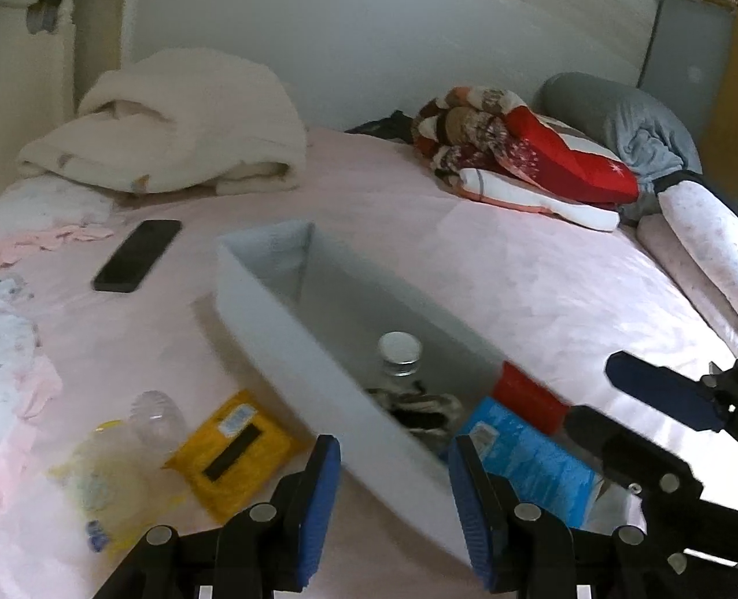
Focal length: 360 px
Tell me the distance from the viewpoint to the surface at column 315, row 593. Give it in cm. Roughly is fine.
Close to 17 centimetres.
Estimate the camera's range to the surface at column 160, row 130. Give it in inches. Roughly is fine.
I'd say 21 inches.
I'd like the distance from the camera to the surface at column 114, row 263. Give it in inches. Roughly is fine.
16 inches from the camera.
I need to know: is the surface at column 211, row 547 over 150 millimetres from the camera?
no
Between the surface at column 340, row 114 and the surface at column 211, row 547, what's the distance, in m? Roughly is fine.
Close to 1.20 metres.
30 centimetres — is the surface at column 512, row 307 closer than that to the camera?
no
